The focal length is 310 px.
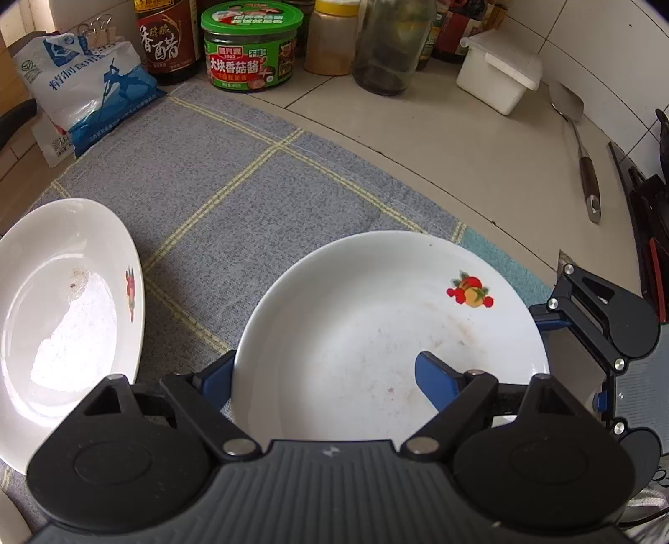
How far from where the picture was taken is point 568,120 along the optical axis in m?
0.401

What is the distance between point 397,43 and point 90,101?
299 mm

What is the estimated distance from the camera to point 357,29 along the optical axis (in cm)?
25.3

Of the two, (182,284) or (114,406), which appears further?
(182,284)

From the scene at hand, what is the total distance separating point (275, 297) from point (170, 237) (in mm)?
99

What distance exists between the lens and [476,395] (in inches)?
3.13

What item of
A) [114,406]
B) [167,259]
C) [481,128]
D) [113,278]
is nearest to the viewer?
[114,406]

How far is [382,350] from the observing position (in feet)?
0.549

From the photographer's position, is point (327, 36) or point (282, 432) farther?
point (327, 36)

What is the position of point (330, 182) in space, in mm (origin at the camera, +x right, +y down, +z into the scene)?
(-1, -73, 225)

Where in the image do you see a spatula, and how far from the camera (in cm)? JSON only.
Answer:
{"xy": [581, 146], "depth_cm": 33.0}

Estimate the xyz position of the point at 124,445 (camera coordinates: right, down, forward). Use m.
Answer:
(-0.046, 0.037, 0.052)

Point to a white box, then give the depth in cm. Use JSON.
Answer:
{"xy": [497, 75], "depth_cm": 28.9}

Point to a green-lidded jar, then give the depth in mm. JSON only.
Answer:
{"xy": [250, 45], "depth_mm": 218}

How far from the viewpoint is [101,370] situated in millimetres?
143

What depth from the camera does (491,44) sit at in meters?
0.291

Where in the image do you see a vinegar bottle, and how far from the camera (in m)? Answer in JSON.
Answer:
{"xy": [167, 37], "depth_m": 0.211}

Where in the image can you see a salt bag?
(84, 84)

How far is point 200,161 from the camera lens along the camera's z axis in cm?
22.0

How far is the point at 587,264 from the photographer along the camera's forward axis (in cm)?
24.7

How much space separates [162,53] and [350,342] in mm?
333

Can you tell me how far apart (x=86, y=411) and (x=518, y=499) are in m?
0.108
